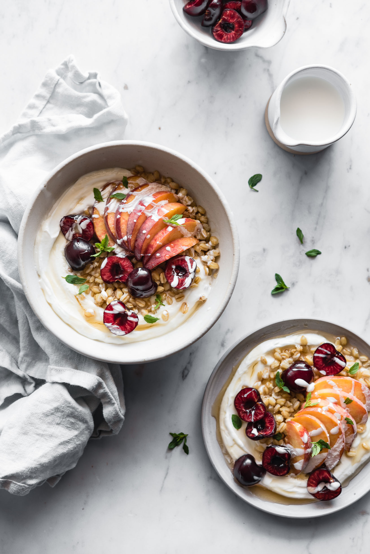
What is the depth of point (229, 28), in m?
0.83
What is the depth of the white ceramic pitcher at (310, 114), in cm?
82.4
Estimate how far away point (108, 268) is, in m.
0.81
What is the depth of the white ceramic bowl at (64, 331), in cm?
79.8
